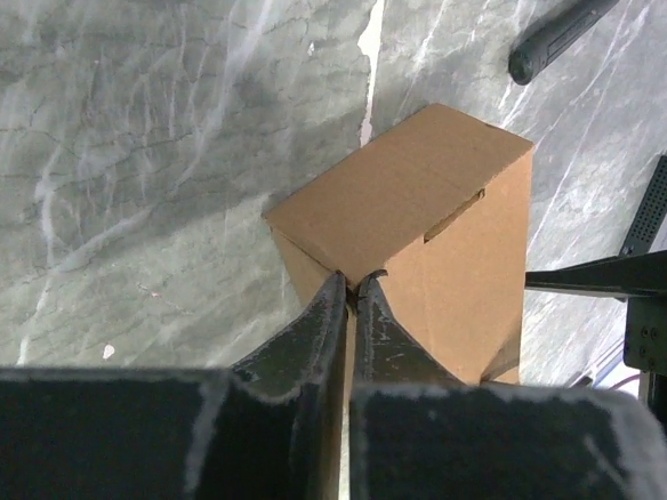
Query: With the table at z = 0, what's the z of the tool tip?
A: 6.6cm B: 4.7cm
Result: B: 4.7cm
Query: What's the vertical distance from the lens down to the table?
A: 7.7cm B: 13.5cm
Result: B: 13.5cm
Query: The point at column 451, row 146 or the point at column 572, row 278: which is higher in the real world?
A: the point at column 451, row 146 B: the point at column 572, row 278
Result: B: the point at column 572, row 278
